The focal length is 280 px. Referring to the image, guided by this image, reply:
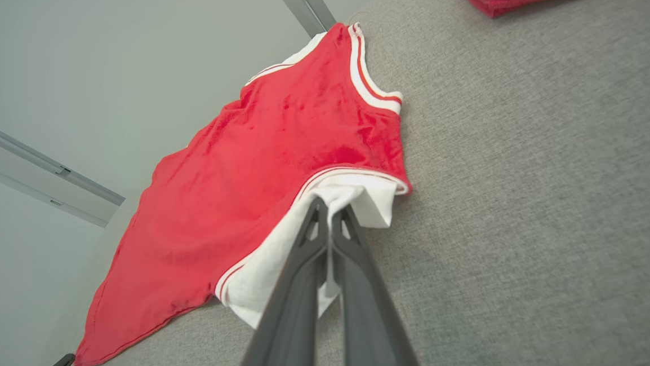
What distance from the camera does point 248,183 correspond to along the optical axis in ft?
0.81

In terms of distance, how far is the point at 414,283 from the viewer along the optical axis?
0.440ft

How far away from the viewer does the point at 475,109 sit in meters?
0.16

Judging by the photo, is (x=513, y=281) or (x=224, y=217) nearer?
(x=513, y=281)

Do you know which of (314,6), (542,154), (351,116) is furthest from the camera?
(314,6)

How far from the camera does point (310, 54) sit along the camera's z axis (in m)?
0.32

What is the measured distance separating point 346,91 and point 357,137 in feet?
0.21

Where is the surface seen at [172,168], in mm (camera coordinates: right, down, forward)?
(-225, -22, 405)

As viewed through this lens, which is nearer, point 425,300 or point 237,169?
point 425,300

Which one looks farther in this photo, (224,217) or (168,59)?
(168,59)

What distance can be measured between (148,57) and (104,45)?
9.2cm

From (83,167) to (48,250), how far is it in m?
0.27

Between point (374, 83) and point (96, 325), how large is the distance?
40.3 cm

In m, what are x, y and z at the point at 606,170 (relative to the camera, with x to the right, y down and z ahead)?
(0.115, -0.005, 0.110)

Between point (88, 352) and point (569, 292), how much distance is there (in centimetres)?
42.2

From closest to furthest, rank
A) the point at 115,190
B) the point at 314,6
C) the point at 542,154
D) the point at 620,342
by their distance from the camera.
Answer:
the point at 620,342 < the point at 542,154 < the point at 314,6 < the point at 115,190

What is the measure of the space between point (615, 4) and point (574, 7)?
0.02 m

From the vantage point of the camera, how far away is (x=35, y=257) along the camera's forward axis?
0.74 meters

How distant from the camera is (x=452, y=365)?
11.4 centimetres

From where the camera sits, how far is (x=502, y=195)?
0.13 metres

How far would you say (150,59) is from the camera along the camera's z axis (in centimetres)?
63.7

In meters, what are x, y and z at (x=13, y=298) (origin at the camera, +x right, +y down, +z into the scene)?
(-0.821, 0.304, 0.672)

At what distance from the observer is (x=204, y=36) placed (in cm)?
61.3
